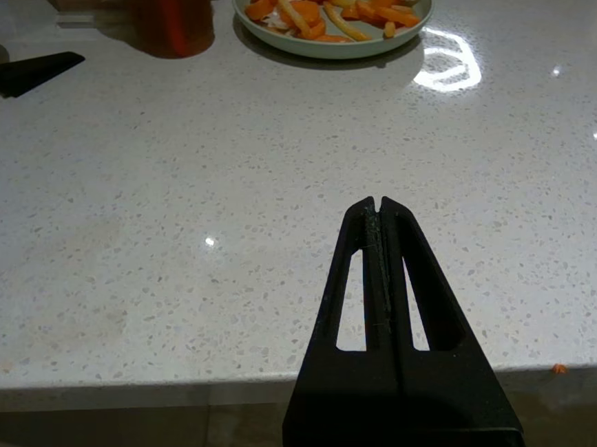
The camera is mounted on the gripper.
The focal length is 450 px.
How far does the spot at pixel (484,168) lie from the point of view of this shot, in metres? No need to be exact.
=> 0.31 m
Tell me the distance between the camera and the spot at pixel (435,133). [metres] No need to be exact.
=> 0.34 m
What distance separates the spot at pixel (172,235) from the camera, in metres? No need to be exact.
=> 0.28 m
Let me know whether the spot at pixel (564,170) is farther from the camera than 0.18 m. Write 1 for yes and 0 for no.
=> 1
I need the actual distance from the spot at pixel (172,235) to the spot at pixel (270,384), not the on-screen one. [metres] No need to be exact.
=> 0.11 m
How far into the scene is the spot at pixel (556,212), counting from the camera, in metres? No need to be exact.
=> 0.28 m
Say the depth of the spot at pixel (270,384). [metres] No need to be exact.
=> 0.22 m
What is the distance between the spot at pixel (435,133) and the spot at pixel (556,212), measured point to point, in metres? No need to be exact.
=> 0.11 m
